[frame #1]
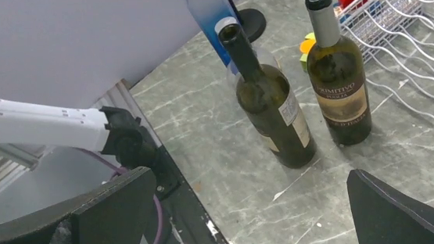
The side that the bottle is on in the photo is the right.
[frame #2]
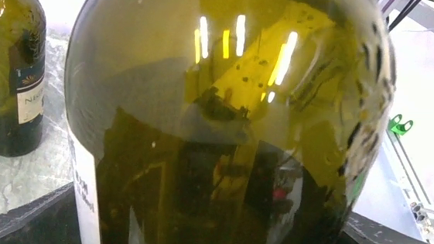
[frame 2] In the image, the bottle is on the left.
